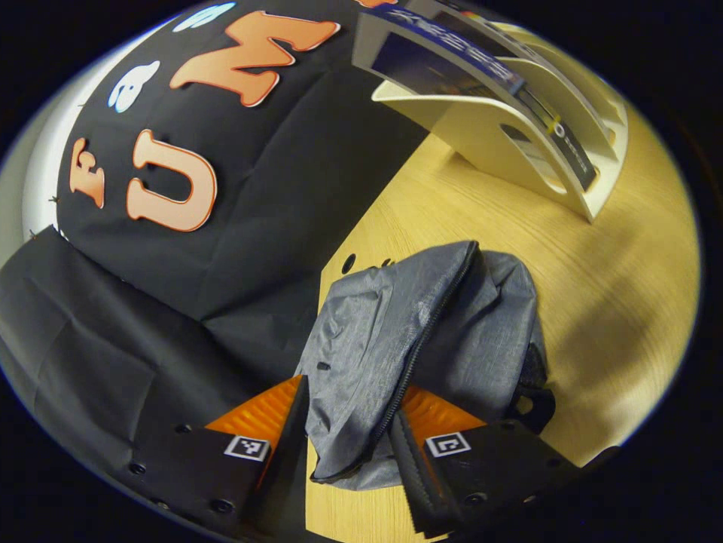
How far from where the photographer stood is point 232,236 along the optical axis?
61.8 centimetres

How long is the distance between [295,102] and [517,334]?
0.611 m

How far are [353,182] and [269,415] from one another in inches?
23.47

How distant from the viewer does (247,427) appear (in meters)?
0.070

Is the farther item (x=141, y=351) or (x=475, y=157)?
(x=141, y=351)

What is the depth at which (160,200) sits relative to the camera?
48.6 centimetres

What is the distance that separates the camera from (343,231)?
0.670 meters

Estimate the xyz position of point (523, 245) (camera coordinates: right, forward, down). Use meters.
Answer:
(0.158, 0.194, -0.029)

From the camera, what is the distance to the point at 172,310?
2.381 ft

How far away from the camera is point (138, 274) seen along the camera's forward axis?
0.616 metres

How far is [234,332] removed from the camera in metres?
0.825

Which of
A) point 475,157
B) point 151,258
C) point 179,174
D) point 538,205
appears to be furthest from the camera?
point 151,258

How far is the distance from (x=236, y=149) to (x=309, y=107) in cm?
20.8

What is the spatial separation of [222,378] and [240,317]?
27.8cm

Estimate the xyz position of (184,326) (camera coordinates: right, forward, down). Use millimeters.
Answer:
(-675, 719, 242)

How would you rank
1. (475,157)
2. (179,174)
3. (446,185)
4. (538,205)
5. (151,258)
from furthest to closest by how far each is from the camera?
(151,258) → (179,174) → (446,185) → (475,157) → (538,205)

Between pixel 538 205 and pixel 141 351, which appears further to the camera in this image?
pixel 141 351

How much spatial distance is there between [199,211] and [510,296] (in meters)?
0.714

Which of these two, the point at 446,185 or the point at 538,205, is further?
the point at 446,185

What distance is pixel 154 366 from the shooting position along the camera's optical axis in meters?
0.531

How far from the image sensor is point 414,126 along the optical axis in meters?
0.498

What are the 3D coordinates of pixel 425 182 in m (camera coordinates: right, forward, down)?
(0.126, 0.426, -0.194)

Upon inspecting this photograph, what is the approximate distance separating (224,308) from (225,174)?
0.560 m
